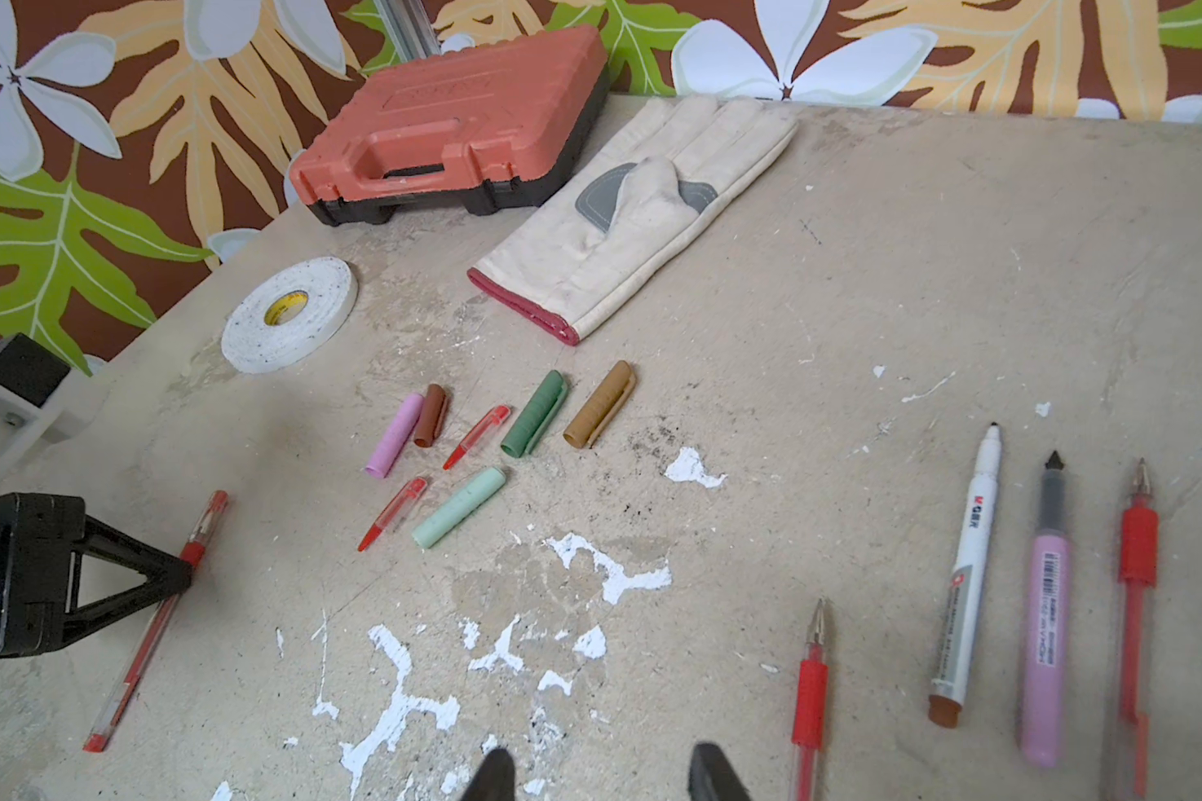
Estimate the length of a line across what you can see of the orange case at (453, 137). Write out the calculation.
Real size ~ 29.0 cm
Edge pixels: (288, 172), (602, 106)
Apparent size = sqrt((602 - 288)**2 + (172 - 106)**2) = 321 px
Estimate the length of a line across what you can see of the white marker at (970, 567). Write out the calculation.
Real size ~ 12.9 cm
Edge pixels: (941, 726), (997, 424)
Apparent size = sqrt((997 - 941)**2 + (726 - 424)**2) = 307 px
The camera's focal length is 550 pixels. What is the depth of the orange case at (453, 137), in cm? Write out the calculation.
Depth = focal length * real size / apparent size = 550 * 29.0 / 321 = 49.7 cm
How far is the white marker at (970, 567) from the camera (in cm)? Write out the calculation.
Depth = focal length * real size / apparent size = 550 * 12.9 / 307 = 23.1 cm
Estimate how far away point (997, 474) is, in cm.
23.8
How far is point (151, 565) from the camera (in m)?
0.314
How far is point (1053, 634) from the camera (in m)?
0.197
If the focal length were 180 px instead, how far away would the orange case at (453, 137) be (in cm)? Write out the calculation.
Depth = focal length * real size / apparent size = 180 * 29.0 / 321 = 16.3 cm
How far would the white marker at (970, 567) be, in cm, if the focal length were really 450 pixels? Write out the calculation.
Depth = focal length * real size / apparent size = 450 * 12.9 / 307 = 18.9 cm
